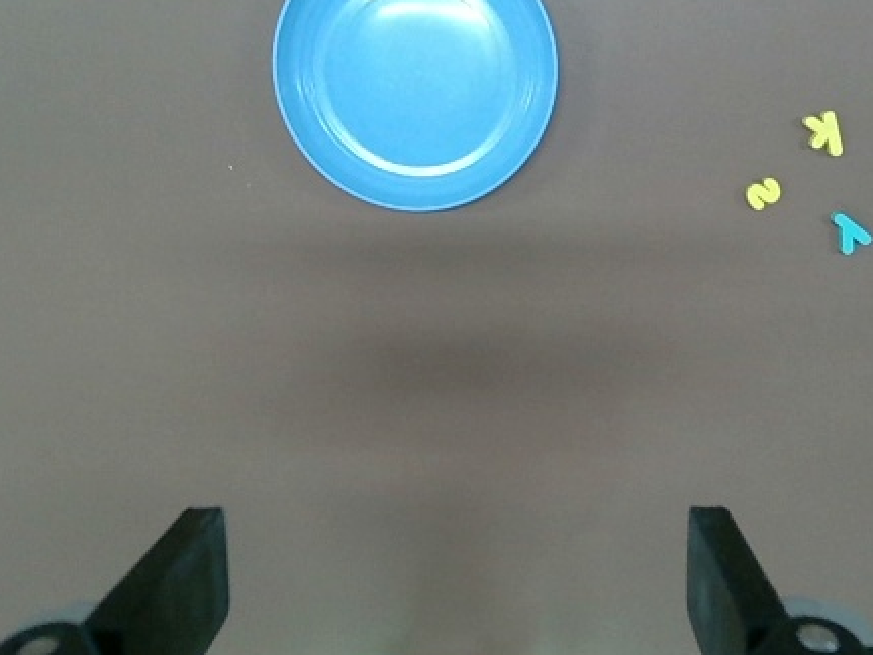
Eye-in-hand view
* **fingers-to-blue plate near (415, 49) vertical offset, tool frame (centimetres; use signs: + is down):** -16
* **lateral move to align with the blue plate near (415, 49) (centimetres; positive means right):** -6
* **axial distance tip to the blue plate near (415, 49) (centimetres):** 41
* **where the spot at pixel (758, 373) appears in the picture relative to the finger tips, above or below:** above
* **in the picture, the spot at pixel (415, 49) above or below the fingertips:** above
